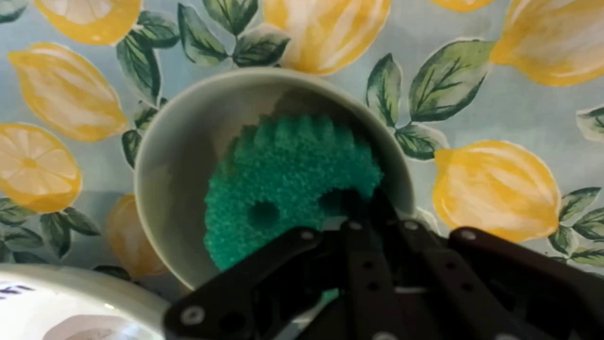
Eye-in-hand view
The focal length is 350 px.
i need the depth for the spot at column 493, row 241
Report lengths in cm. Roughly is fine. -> 12 centimetres
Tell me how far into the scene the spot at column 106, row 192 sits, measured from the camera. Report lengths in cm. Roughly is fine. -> 27 centimetres
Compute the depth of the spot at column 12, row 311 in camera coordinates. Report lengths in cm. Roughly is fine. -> 31 centimetres
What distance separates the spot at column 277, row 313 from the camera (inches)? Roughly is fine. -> 4 inches
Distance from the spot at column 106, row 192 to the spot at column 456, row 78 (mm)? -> 263 millimetres
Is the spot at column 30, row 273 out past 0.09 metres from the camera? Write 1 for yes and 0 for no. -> 1
